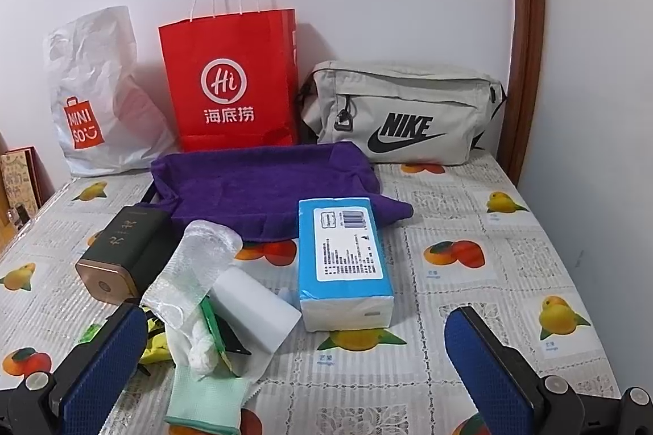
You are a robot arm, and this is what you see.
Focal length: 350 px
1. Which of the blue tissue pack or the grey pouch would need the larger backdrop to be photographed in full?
The grey pouch.
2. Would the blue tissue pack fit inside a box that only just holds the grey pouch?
Yes.
